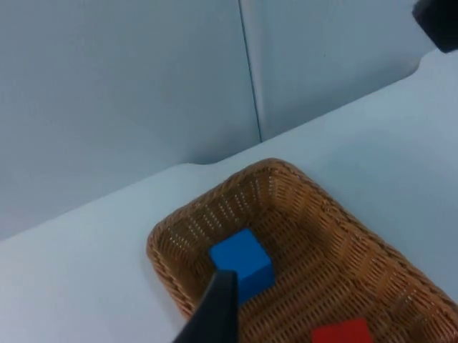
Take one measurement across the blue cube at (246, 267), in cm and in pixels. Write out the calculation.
True span ≈ 6.8 cm
Edges: (228, 238), (261, 291)
Span in the image = √((261 − 228)² + (291 − 238)²) = 62 px
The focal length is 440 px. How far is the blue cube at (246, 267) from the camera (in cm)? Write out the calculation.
Depth = focal length × true span / span in the image = 440 × 6.8 / 62 = 48.3 cm
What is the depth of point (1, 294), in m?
0.54
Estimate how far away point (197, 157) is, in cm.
64.2
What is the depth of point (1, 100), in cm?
46.1
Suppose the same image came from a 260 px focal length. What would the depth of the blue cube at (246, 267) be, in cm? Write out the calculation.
Depth = focal length × true span / span in the image = 260 × 6.8 / 62 = 28.5 cm
